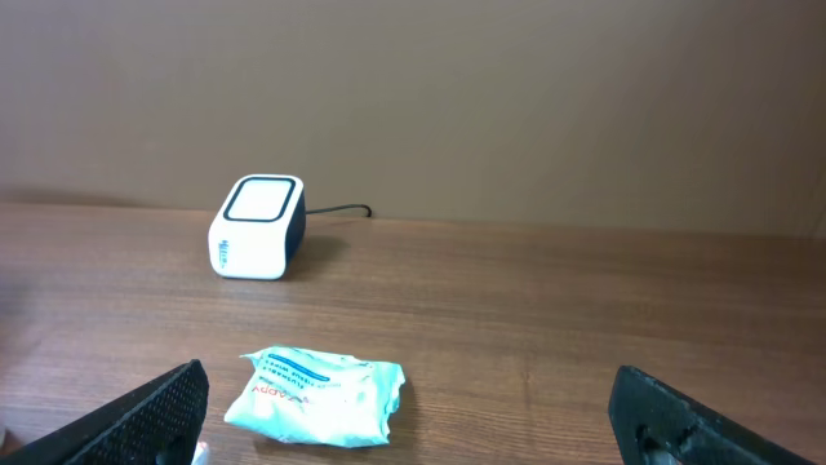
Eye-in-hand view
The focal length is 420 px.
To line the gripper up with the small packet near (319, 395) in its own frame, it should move 6.3 centimeters left and 15.2 centimeters down.
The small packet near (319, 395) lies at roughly 28.9 centimeters from the camera.
